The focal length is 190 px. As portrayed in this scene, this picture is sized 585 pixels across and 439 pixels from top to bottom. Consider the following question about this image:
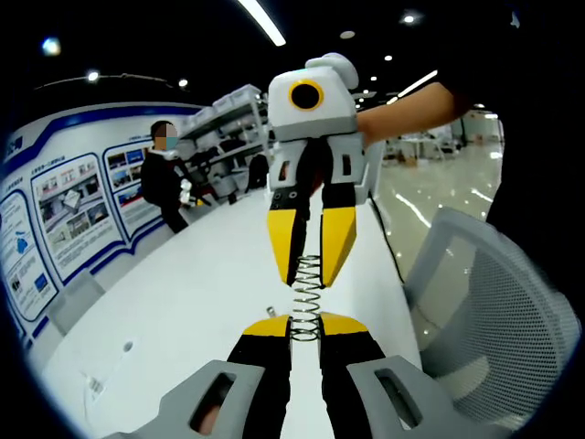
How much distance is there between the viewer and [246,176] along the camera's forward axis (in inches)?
98.50

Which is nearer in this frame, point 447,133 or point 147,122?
point 147,122

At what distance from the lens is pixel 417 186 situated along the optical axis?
9.761 ft

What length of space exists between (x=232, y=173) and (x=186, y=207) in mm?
1444

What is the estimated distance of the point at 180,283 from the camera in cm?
51.7

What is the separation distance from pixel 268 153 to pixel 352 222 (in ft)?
7.15

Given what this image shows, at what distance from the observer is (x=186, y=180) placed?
4.362 ft

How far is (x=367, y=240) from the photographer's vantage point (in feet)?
1.62

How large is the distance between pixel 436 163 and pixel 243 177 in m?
4.48

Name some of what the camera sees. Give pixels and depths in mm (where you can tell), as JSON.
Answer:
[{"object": "mesh chair", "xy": [498, 302]}, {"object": "spring", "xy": [305, 297]}, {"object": "person", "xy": [165, 178], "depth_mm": 1238}]

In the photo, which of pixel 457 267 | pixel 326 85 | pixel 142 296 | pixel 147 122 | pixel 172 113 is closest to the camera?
pixel 326 85

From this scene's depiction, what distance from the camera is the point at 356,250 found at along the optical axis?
1.541 feet

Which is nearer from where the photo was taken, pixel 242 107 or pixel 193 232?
pixel 193 232

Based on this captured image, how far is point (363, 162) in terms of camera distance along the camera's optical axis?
0.451 feet

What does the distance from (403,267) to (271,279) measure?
137.5 centimetres

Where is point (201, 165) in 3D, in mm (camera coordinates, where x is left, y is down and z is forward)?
(1272, -761, 2246)

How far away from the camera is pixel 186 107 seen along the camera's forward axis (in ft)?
8.28

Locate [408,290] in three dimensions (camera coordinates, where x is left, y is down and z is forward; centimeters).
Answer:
(-20.1, 12.1, 29.8)
